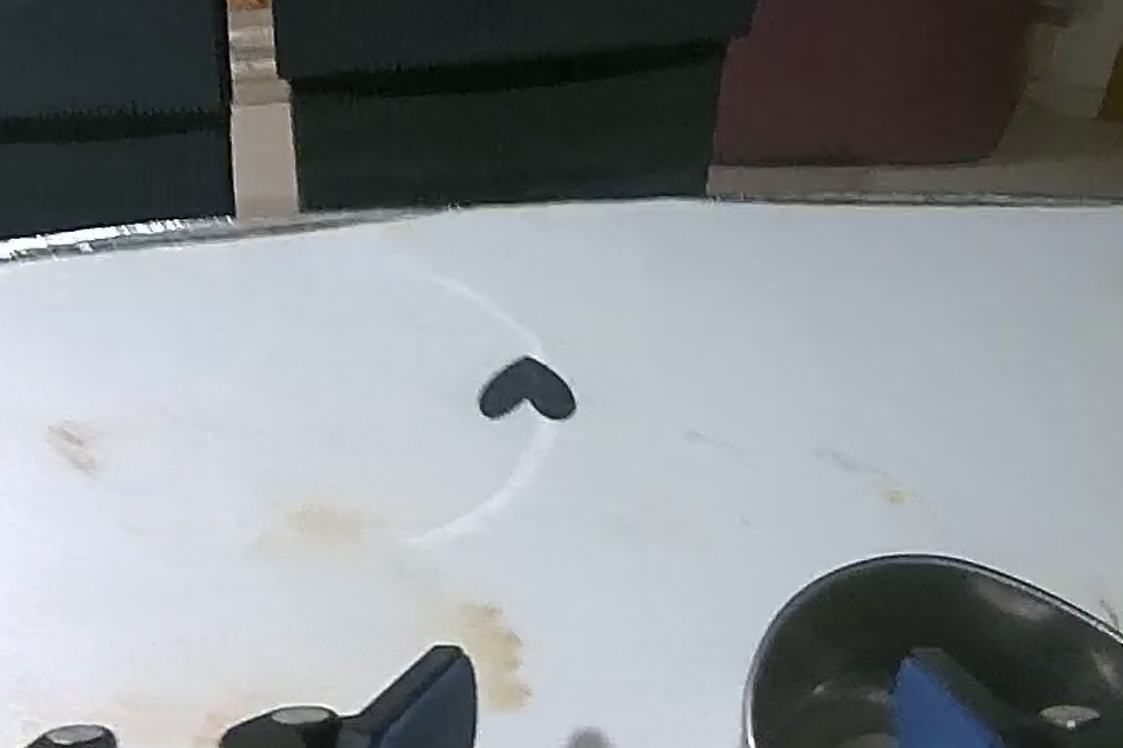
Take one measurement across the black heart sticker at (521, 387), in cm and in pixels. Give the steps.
True size ≈ 2.4 cm
Edge pixels: (485, 386), (572, 390)
Size in the image = √((572 − 485)² + (390 − 386)²) = 87 px
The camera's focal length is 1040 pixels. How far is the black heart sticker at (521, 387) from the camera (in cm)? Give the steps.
Depth = focal length × true size ÷ size in the image = 1040 × 2.4 ÷ 87 = 28.7 cm
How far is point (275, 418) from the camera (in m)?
0.259
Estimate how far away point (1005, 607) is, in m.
0.205
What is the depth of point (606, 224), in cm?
34.0
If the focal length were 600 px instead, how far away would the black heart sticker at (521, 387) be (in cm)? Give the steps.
Depth = focal length × true size ÷ size in the image = 600 × 2.4 ÷ 87 = 16.6 cm
